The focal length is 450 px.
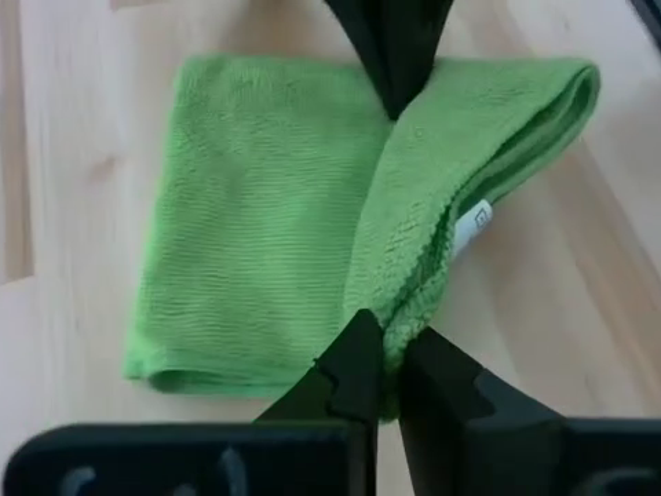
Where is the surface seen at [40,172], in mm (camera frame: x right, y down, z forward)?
(-127, -33, 198)

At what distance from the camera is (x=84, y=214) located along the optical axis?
0.628 feet

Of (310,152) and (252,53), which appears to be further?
(252,53)

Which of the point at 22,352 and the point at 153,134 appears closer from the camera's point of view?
the point at 22,352

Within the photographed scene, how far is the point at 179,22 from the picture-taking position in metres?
0.23

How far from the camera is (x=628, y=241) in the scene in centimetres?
19.3

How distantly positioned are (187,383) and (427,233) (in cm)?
10.9

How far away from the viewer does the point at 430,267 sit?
10.7 cm

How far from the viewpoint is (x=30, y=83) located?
0.21m

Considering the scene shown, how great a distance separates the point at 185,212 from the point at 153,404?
7.4cm

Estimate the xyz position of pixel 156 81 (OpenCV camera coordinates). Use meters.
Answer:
(-0.083, -0.079, 0.216)

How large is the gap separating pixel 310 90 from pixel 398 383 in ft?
0.51

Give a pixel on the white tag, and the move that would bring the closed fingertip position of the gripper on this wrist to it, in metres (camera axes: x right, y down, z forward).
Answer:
(477, 219), offset (0.027, -0.028, 0.011)

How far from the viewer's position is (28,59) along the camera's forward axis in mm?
218

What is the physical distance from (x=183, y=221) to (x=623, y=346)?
18.5cm

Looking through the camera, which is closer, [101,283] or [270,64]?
[101,283]

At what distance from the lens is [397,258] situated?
0.11 meters

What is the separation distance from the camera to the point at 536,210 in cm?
19.7
